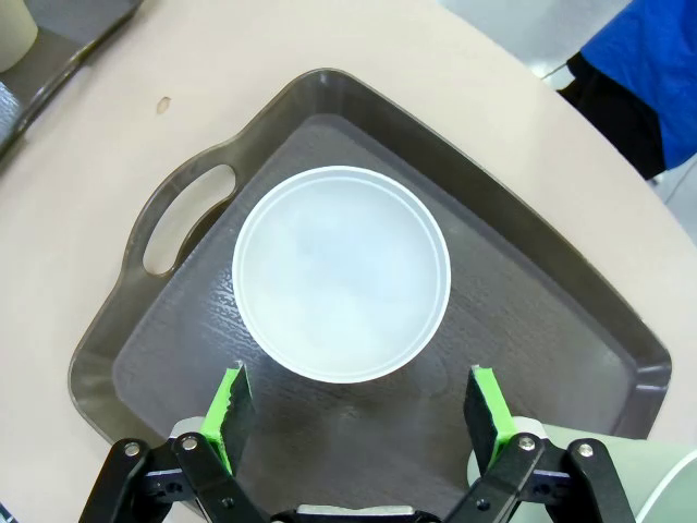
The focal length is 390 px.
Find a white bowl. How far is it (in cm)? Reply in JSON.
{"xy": [341, 272], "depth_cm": 24.5}
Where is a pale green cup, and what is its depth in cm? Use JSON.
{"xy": [642, 478], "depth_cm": 10.1}
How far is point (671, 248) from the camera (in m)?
0.308
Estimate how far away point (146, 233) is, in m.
0.215
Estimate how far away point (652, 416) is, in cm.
24.9
